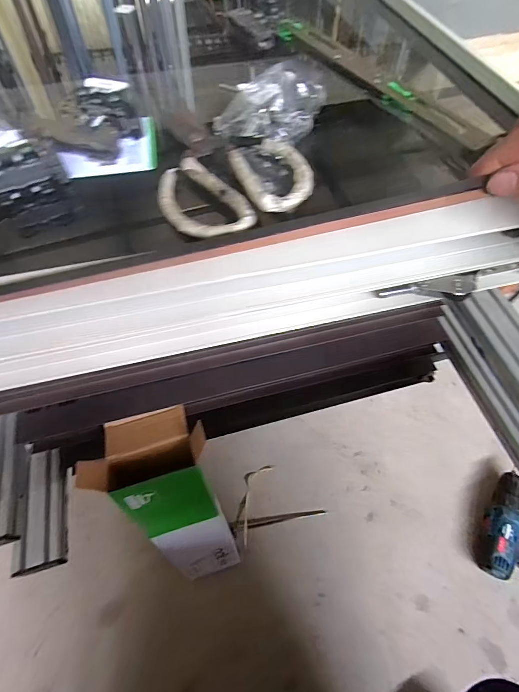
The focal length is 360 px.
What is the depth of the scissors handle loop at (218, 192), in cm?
25.9
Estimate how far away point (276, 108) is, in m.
0.297
